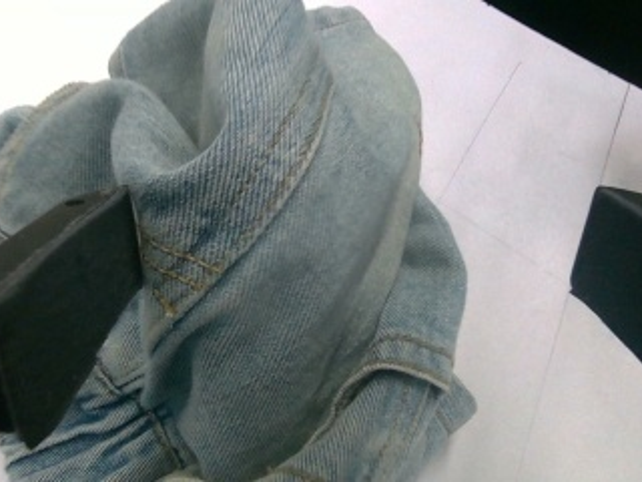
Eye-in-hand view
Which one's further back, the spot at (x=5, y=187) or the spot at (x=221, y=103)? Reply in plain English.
The spot at (x=5, y=187), I'd say.

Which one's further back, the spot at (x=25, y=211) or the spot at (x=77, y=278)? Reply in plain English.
The spot at (x=25, y=211), I'd say.

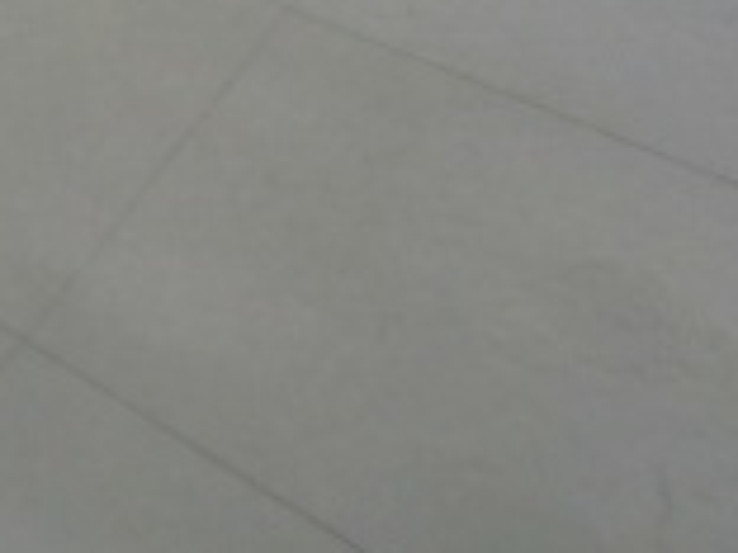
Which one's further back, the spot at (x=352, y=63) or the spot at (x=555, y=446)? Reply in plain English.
The spot at (x=352, y=63), I'd say.

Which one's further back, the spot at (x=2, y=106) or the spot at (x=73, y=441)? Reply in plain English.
The spot at (x=2, y=106), I'd say.

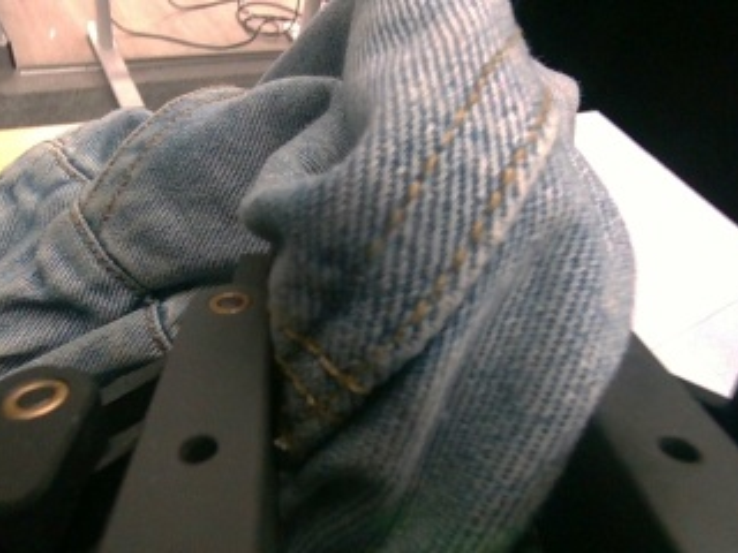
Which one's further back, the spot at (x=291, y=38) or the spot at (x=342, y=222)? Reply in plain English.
The spot at (x=291, y=38), I'd say.

